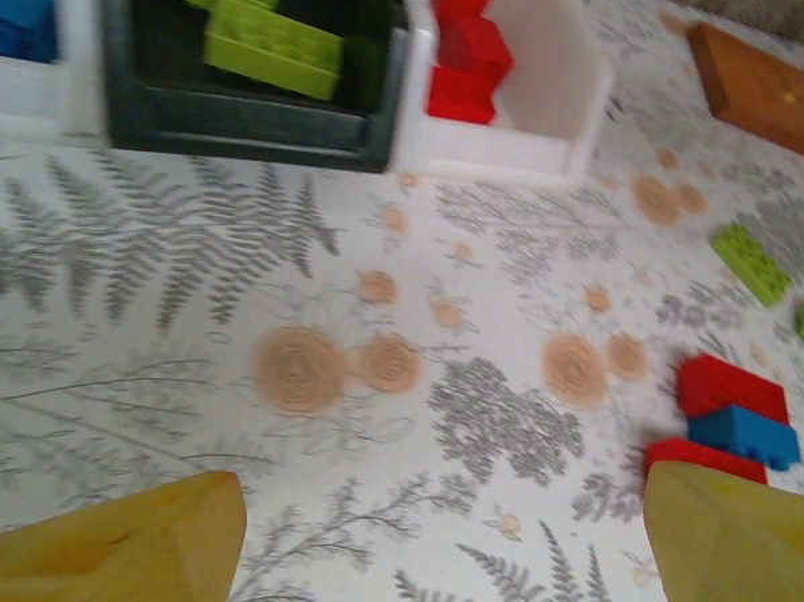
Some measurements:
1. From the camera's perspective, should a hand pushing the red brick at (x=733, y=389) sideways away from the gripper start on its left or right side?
Left
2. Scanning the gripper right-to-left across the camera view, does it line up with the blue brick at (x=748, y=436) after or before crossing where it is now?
Before
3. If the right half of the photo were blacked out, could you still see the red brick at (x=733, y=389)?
No
